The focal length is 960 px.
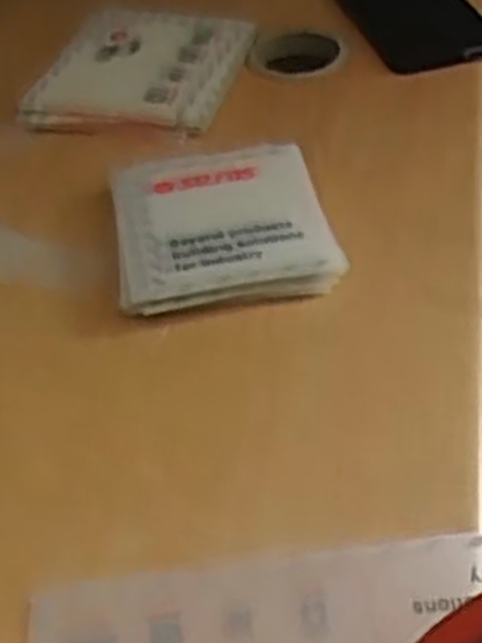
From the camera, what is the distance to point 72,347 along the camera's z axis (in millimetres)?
444

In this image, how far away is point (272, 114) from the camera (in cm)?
56.7

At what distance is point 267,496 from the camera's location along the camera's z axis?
1.229 feet

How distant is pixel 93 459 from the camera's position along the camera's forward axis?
39.5 centimetres

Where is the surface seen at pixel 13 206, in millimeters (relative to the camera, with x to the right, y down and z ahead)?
(-124, -63, 529)

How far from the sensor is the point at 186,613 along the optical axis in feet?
1.09

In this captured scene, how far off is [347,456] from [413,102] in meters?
0.28

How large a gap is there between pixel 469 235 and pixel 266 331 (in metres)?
0.12

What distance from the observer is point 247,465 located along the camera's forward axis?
0.39 meters

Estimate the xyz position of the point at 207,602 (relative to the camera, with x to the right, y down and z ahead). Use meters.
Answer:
(-0.012, 0.099, 0.337)

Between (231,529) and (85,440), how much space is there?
7.9cm

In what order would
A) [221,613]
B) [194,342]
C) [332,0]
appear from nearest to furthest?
1. [221,613]
2. [194,342]
3. [332,0]

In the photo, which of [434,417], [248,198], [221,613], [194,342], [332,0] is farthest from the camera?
[332,0]

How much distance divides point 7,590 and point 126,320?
14.4 cm

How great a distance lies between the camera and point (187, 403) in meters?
0.41

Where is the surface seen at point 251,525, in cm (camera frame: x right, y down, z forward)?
(0.4, 7.8, 36.4)

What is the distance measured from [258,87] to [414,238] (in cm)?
16.5

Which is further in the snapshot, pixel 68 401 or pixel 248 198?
pixel 248 198

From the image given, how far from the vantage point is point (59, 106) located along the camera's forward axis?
0.58 metres

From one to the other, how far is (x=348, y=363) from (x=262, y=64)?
28.1 centimetres

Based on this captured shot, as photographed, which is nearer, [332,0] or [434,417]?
[434,417]

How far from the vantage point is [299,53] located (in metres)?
0.65
